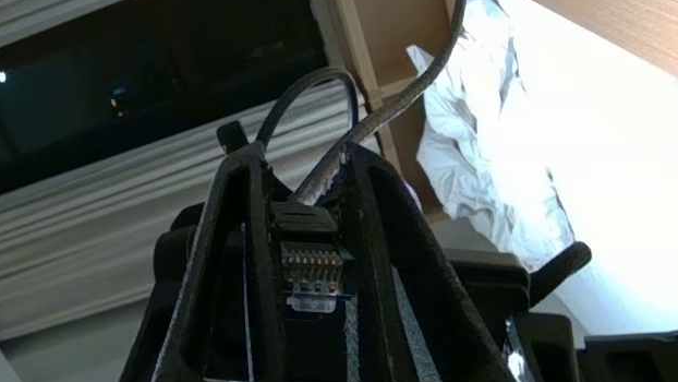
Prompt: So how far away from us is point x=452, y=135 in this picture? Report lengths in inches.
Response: About 107.8in from the camera.

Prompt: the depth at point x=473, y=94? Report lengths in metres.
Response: Depth: 2.513m.

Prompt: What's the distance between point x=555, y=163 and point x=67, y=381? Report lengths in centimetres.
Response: It comes to 213.2cm.

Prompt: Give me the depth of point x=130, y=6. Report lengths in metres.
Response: That's 2.506m.

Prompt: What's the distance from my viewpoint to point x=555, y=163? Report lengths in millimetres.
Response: The camera is 2413mm from point x=555, y=163.

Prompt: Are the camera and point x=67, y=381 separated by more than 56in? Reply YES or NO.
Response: YES

